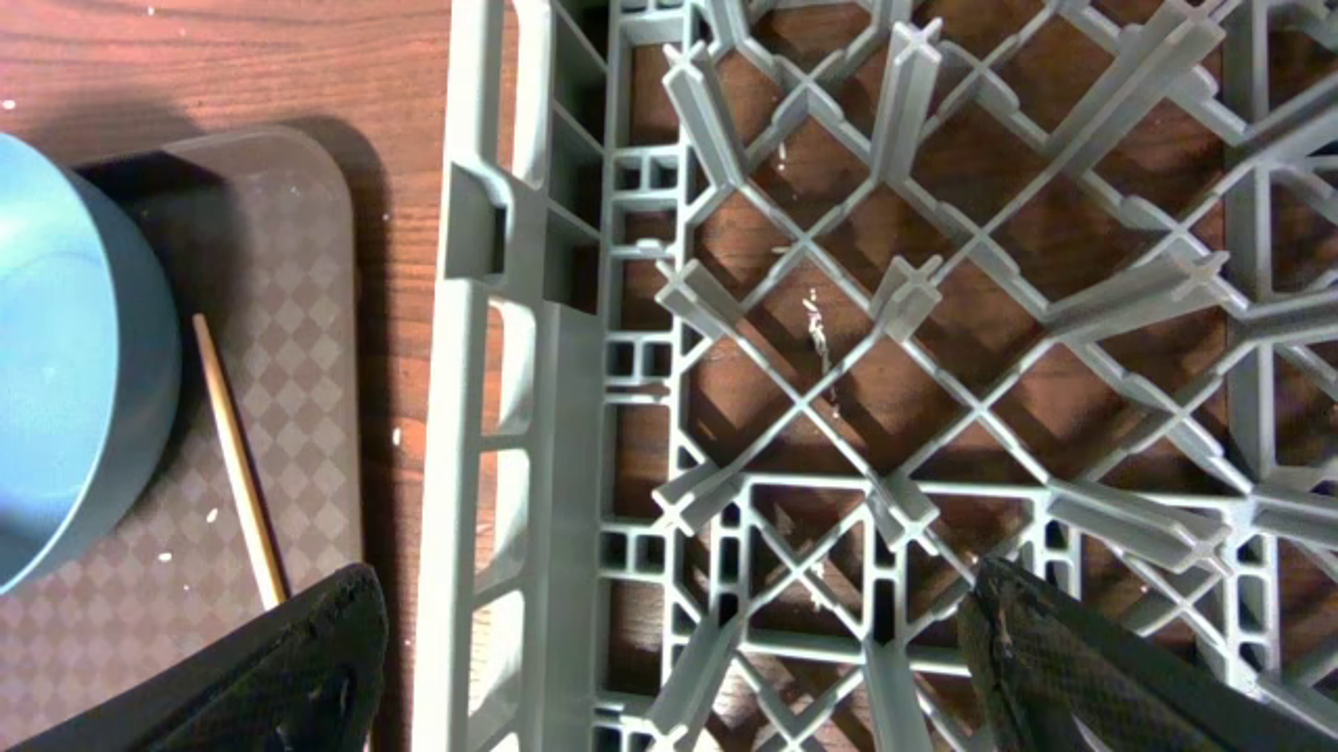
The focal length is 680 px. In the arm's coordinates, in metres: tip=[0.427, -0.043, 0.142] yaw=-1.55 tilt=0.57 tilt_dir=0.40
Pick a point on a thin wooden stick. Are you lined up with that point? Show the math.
Thin wooden stick: at (224, 416)
Spot straight below the gripper: (757, 517)
Gap right in the image ≈ -0.231 m
Gap up in the image ≈ 0.035 m
Image right, in the arm's axes = (cos(yaw), sin(yaw)) = (cos(-1.55), sin(-1.55)) = (0.021, -1.000)
Image up, in the arm's axes = (-sin(yaw), cos(yaw)) = (1.000, 0.021)
Move = gap right × image right + gap up × image up = -0.231 × (0.021, -1.000) + 0.035 × (1.000, 0.021) = (0.030, 0.232) m
Goal = tip + move = (0.427, -0.043) + (0.030, 0.232) = (0.457, 0.189) m
Length of the move = √(0.030² + 0.232²) = 0.234 m
Lined up (within 0.02 m)? 0.234 ≥ 0.02, so no
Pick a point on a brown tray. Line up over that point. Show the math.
Brown tray: at (235, 197)
Spot straight below the gripper: (757, 517)
Gap right in the image ≈ -0.234 m
Gap up in the image ≈ 0.134 m
Image right, in the arm's axes = (cos(yaw), sin(yaw)) = (cos(-1.55), sin(-1.55)) = (0.021, -1.000)
Image up, in the arm's axes = (-sin(yaw), cos(yaw)) = (1.000, 0.021)
Move = gap right × image right + gap up × image up = -0.234 × (0.021, -1.000) + 0.134 × (1.000, 0.021) = (0.129, 0.237) m
Goal = tip + move = (0.427, -0.043) + (0.129, 0.237) = (0.556, 0.194) m
Length of the move = √(0.129² + 0.237²) = 0.270 m
Lined up already (within 0.02 m)? 0.270 ≥ 0.02, so no
